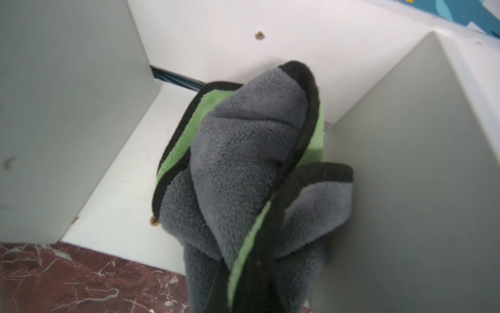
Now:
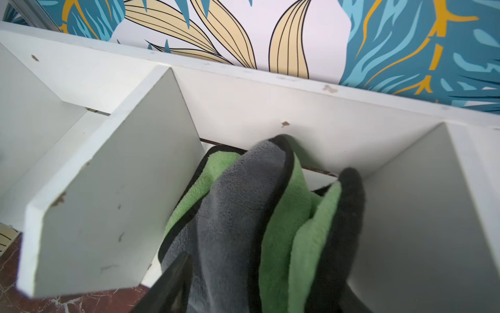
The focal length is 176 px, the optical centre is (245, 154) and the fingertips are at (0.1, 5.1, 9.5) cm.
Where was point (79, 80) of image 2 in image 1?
out of view
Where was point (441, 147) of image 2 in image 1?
[432, 62]
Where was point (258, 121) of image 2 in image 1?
[228, 36]
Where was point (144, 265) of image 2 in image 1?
[67, 218]
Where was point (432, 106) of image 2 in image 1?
[420, 12]
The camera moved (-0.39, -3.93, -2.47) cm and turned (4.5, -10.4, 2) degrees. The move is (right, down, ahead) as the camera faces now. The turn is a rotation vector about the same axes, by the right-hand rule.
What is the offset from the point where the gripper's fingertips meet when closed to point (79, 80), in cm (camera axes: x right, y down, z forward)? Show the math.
Same point in image 1: out of view, so can't triangulate
Estimated depth ≈ 17.8 cm
Right of the camera ≈ -16.9 cm
Down from the camera ≈ -7.0 cm
Offset = (right, down, depth) − fingertips = (-16.9, -7.0, 17.8) − (0.1, 5.1, 9.5) = (-17.0, -12.1, 8.3) cm
Between the fingers? no
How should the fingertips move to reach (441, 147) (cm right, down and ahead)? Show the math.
Same point in image 1: (432, 62)
Lens distortion: small
Without the rotation = (432, 62) rotated by (-4.5, 10.4, -2) degrees = (501, 50)
Disparity in y = 50 − 147 = -97 px
Pixels from centre = 50 − 154 = -104 px
Depth = (focal length × move down − pixels from centre × move ahead) ÷ disparity = (176 × (-3.93) − (-104) × (-2.47)) ÷ (-97) = (-691.68 − 256.88) ÷ (-97) = -948.56 ÷ (-97) = 9.8 cm
Right of the camera = (x − centre x) × depth ÷ focal length = (441 − 245) × 9.8 ÷ 176 = 10.9 cm
Down from the camera = (y − centre y) × depth ÷ focal length = (147 − 154) × 9.8 ÷ 176 = -0.4 cm
Offset = (right, down, depth) − fingertips = (10.9, -0.4, 9.8) − (0.1, 5.1, 9.5) = (10.8, -5.5, 0.3) cm
Between the fingers? no
